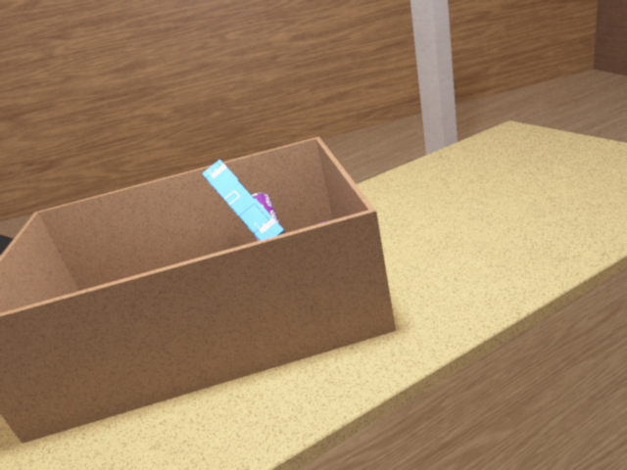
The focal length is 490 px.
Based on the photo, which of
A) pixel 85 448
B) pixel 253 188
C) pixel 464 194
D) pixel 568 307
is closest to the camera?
pixel 85 448

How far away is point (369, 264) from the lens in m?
0.723

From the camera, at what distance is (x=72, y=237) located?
102.1 cm

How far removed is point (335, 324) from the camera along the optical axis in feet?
2.492

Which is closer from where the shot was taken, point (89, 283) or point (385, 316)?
point (385, 316)

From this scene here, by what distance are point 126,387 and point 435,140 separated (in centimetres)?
191.7

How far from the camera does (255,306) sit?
0.717 meters

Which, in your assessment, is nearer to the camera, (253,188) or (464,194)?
(253,188)

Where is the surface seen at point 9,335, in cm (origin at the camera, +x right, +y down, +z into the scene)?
(-41.0, 13.5, 66.0)

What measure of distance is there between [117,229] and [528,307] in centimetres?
80.7

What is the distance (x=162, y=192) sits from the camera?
1016mm

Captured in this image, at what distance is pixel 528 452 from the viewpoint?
4.015 feet

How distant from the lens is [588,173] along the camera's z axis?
111.2 centimetres

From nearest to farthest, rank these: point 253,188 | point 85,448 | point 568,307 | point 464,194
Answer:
1. point 85,448
2. point 253,188
3. point 464,194
4. point 568,307

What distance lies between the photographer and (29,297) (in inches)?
34.09

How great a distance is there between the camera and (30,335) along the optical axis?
0.666 meters

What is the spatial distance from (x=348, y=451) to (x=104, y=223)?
2.853 feet

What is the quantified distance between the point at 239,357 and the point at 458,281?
0.403 m

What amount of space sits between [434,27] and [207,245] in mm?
1483

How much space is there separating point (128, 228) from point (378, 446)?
2.846ft

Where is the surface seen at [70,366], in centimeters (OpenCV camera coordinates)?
(-34.8, 18.8, 70.0)

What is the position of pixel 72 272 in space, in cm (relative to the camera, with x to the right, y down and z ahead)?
(-51.8, 8.1, 105.5)

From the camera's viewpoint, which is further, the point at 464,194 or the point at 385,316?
the point at 464,194
